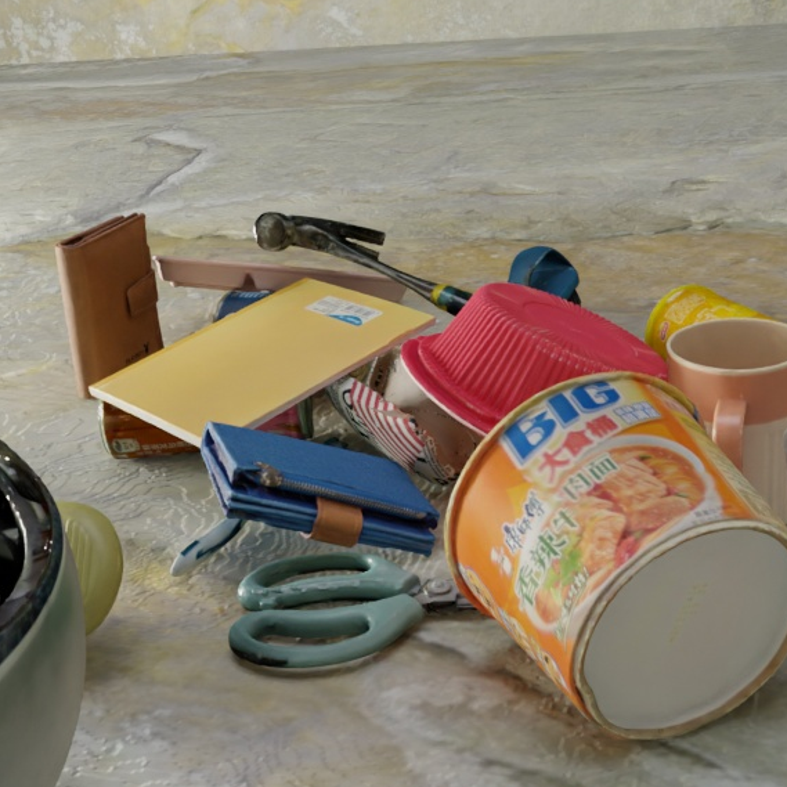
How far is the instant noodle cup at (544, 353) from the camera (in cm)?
80.8
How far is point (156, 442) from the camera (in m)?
0.886
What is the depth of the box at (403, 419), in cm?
87.4
